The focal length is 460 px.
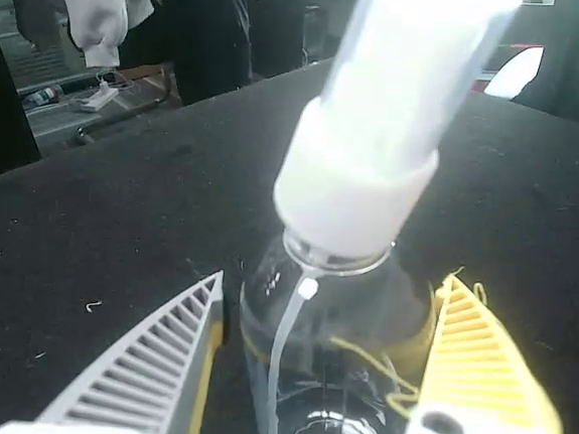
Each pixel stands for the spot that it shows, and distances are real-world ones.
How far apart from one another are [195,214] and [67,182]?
108mm

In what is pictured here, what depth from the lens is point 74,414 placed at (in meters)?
0.080

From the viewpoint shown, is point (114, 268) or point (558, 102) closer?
point (114, 268)

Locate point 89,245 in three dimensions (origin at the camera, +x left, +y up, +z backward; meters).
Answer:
(0.117, -0.017, -0.266)

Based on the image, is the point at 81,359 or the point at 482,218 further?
the point at 482,218

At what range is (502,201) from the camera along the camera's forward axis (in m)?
0.294

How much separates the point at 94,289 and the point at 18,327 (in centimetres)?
3.8

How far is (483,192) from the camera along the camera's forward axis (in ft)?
0.993

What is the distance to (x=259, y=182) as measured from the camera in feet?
1.039

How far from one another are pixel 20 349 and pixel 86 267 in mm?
56

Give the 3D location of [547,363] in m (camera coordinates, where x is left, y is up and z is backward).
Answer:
(-0.109, -0.062, -0.199)

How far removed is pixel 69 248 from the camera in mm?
266

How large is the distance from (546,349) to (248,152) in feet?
0.758

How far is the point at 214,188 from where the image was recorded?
0.311m

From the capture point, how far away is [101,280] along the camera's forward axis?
243mm

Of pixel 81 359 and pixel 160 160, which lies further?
pixel 160 160

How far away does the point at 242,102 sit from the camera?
16.84 inches

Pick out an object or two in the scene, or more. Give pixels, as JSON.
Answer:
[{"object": "clear bottle", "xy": [320, 329]}]
